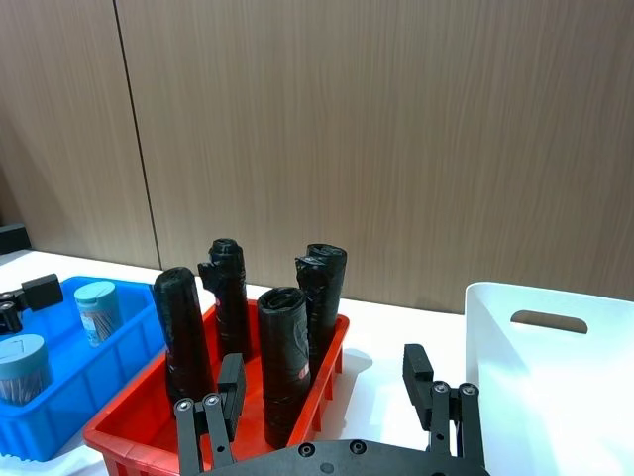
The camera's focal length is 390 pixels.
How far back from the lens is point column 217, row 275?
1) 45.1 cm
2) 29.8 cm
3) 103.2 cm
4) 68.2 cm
1) 45.1 cm
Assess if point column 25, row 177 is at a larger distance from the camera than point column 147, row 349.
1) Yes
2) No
1) Yes
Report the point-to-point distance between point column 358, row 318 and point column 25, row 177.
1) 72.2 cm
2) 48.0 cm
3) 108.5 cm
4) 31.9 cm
1) 72.2 cm
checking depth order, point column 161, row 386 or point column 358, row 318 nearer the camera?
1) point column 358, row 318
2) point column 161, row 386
2) point column 161, row 386
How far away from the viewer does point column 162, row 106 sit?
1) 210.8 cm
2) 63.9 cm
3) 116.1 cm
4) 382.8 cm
2) 63.9 cm
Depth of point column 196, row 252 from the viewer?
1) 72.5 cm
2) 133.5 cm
1) 72.5 cm
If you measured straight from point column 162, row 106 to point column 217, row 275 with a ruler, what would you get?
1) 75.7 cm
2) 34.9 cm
2) 34.9 cm
